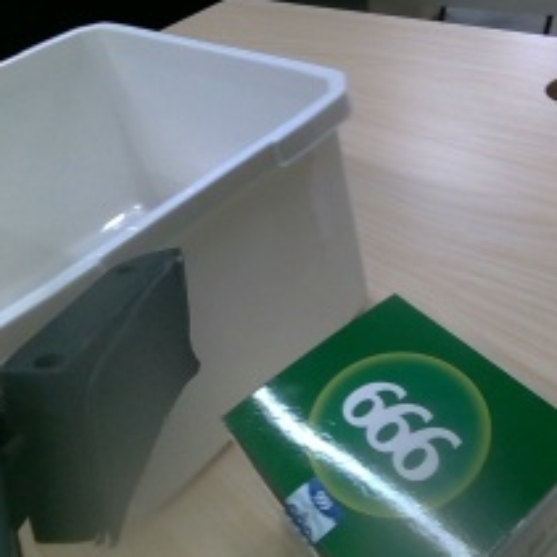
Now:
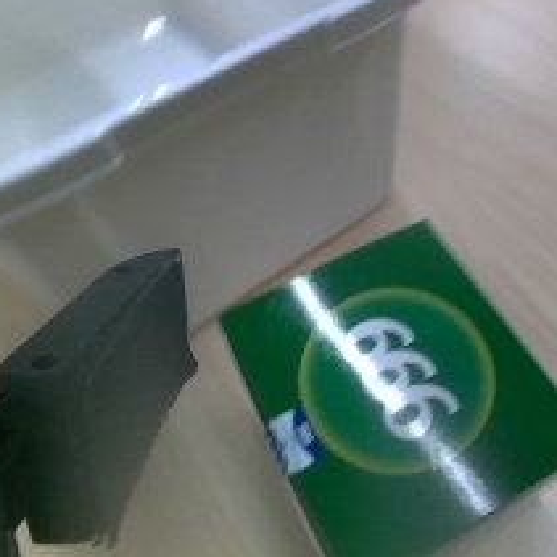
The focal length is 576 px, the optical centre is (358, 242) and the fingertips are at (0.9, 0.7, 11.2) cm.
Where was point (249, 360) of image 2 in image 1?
[259, 448]
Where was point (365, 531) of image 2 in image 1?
out of view
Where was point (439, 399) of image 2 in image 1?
[442, 438]
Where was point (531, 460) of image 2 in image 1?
[538, 471]
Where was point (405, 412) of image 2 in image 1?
[413, 456]
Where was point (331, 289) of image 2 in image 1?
[323, 367]
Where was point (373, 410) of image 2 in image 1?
[383, 462]
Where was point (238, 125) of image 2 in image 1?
[213, 245]
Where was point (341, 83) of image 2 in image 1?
[296, 196]
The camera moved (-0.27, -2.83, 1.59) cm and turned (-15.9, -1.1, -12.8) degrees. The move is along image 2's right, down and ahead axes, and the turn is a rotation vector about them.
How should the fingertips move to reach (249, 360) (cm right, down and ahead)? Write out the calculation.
In image 1: (259, 448)
Lens distortion: small
With the camera's turn undone = (259, 448) rotated by (15.9, 1.1, 12.8) degrees = (252, 257)
Parallax in y = 257 − 360 = -103 px
Pixels from centre = 257 − 242 = 15 px
Depth = (focal length × move down − pixels from centre × move ahead) / parallax = (576 × (-2.83) − 15 × 1.59) / (-103) = (-1630.08 − 23.85) / (-103) = -1653.93 / (-103) = 16.1 cm
Right of the camera = (x − centre x) × depth / focal length = (249 − 358) × 16.1 / 576 = -3.0 cm
Down from the camera = (y − centre y) × depth / focal length = (360 − 242) × 16.1 / 576 = 3.3 cm
Offset = (right, down, depth) − fingertips = (-3.0, 3.3, 16.1) − (0.9, 0.7, 11.2) = (-3.9, 2.6, 4.9) cm
Is that point where the fingertips would close? no
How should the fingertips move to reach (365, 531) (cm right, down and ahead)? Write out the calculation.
In image 1: out of view, so can't triangulate
Depth by eye ≈ 13.5 cm
Right of the camera = (x − centre x) × depth / focal length = (365 − 358) × 13.5 / 576 = 0.2 cm
Down from the camera = (y − centre y) × depth / focal length = (531 − 242) × 13.5 / 576 = 6.8 cm
Offset = (right, down, depth) − fingertips = (0.2, 6.8, 13.5) − (0.9, 0.7, 11.2) = (-0.7, 6.1, 2.3) cm
Is that point where the fingertips would close? no
